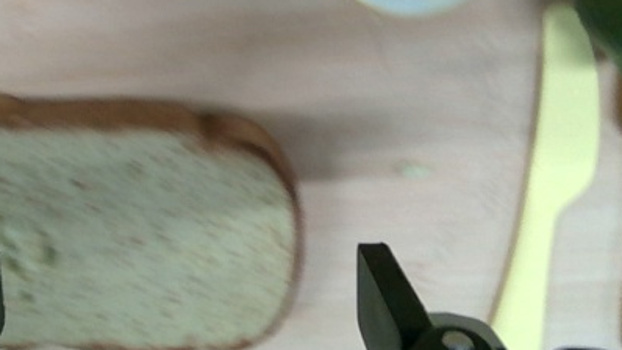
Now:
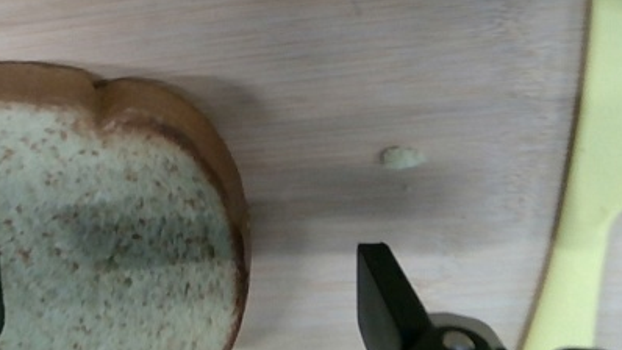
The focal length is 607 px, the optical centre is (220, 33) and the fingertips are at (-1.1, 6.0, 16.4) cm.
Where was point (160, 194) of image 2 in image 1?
[246, 196]
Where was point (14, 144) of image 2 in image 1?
[142, 158]
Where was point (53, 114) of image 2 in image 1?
[173, 137]
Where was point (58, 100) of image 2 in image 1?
[177, 127]
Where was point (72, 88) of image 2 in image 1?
[186, 118]
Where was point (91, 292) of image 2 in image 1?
[184, 271]
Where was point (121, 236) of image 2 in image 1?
[212, 226]
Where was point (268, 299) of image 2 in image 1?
[310, 276]
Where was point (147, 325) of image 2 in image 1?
[224, 296]
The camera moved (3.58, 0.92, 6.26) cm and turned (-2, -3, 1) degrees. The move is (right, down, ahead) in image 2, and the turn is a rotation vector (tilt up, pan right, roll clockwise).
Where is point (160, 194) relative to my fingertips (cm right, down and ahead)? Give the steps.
Match in image 1: (246, 196)
Lens distortion: small
With the camera's turn undone = (246, 196) rotated by (2, 3, -1) degrees = (280, 173)
Parallax in x = 280 - 160 = 120 px
Pixels from centre = 280 - 220 = 60 px
Depth = (focal length * move right - pixels from centre * move ahead) / parallax = (607 * 3.58 - 60 * 6.26) / 120 = (2173.06 - 375.6) / 120 = 1797.46 / 120 = 15.0 cm
Right of the camera = (x - centre x) * depth / focal length = (160 - 220) * 15.0 / 607 = -1.5 cm
Down from the camera = (y - centre y) * depth / focal length = (194 - 33) * 15.0 / 607 = 4.0 cm
Offset = (right, down, depth) - fingertips = (-1.5, 4.0, 15.0) - (-1.1, 6.0, 16.4) = (-0.4, -2.0, -1.4) cm
Between the fingers? no
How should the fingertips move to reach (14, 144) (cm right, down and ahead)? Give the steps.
Match in image 1: (142, 158)
Lens distortion: small
With the camera's turn undone = (142, 158) rotated by (2, 3, -1) degrees = (177, 137)
Parallax in x = 177 - 14 = 163 px
Pixels from centre = 177 - 220 = -43 px
Depth = (focal length * move right - pixels from centre * move ahead) / parallax = (607 * 3.58 - (-43) * 6.26) / 163 = (2173.06 - (-269.18)) / 163 = 2442.24 / 163 = 15.0 cm
Right of the camera = (x - centre x) * depth / focal length = (14 - 220) * 15.0 / 607 = -5.1 cm
Down from the camera = (y - centre y) * depth / focal length = (144 - 33) * 15.0 / 607 = 2.7 cm
Offset = (right, down, depth) - fingertips = (-5.1, 2.7, 15.0) - (-1.1, 6.0, 16.4) = (-4.0, -3.3, -1.4) cm
Between the fingers? no
